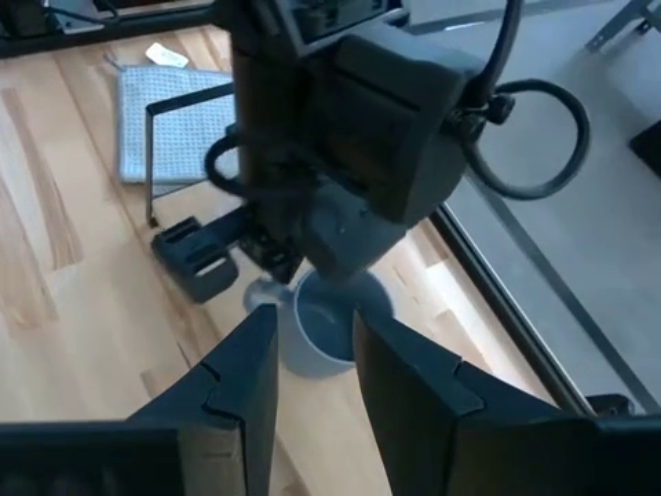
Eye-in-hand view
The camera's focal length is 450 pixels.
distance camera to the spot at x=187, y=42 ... 61 cm.
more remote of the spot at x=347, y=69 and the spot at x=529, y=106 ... The spot at x=529, y=106.
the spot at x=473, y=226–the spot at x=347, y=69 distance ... 171 cm.
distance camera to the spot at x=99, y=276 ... 43 cm.
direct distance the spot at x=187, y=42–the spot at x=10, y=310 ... 42 cm.
